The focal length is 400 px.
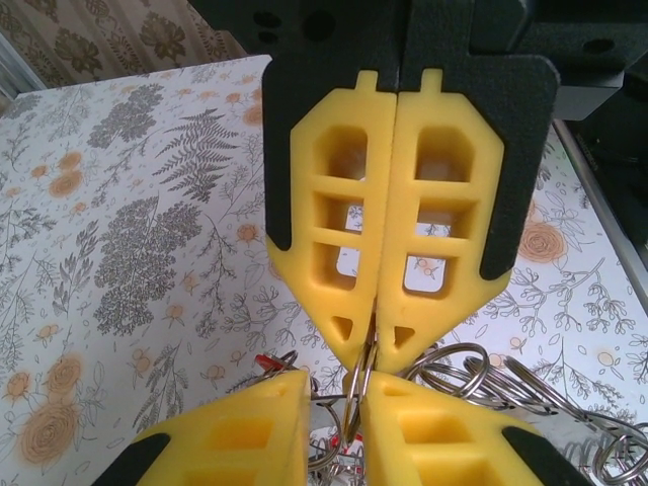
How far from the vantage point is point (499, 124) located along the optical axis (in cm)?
7.1

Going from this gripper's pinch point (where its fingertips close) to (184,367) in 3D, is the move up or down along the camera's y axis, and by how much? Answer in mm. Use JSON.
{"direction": "down", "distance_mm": 60}

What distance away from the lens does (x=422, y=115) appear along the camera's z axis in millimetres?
73

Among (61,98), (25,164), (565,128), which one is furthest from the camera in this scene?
(61,98)

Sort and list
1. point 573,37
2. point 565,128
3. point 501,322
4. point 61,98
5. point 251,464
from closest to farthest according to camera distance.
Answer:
point 251,464 < point 573,37 < point 501,322 < point 565,128 < point 61,98

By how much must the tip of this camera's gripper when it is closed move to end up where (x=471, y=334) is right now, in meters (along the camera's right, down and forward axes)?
(0.101, 0.030, 0.186)

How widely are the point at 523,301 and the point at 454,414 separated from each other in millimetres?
250

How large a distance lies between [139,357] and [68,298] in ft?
0.35

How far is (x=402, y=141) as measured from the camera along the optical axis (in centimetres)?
7.6

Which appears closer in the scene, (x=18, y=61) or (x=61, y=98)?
(x=61, y=98)

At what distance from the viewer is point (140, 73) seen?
631 millimetres

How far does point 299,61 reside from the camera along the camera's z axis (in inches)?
3.08

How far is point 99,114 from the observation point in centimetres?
52.8

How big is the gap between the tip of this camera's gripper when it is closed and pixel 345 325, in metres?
0.01

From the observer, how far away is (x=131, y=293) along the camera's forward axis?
349mm

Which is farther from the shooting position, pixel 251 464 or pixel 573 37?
pixel 573 37

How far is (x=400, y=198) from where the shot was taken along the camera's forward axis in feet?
0.26

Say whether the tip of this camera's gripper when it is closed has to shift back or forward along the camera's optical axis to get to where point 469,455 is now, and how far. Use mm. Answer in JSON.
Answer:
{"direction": "back", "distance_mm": 36}

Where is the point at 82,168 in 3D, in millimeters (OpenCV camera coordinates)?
(-292, -89, 466)

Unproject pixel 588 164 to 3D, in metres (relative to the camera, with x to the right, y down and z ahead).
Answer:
(0.233, -0.071, 0.348)

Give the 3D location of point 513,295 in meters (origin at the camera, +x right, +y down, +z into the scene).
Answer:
(0.138, 0.038, 0.291)

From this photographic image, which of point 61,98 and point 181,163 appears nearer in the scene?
point 181,163

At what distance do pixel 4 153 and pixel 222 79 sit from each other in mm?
300

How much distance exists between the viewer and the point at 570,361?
0.849 ft

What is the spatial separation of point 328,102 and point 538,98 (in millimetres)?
38

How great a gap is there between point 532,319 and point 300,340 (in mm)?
169

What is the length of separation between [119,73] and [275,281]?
519 millimetres
